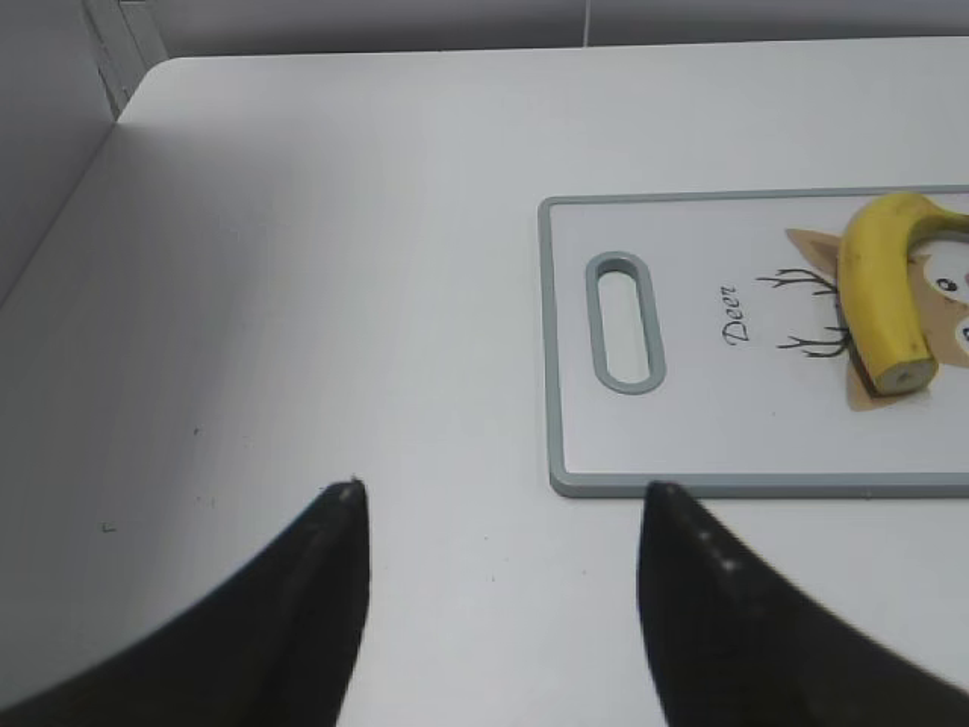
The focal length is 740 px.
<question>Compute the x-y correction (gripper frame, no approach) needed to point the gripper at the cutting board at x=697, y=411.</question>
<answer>4.3 inches to the right / 4.2 inches down</answer>
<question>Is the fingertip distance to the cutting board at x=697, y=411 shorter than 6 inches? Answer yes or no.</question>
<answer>no</answer>
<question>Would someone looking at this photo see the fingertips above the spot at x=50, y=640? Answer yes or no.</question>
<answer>yes</answer>
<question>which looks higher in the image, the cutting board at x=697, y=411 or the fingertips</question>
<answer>the cutting board at x=697, y=411</answer>
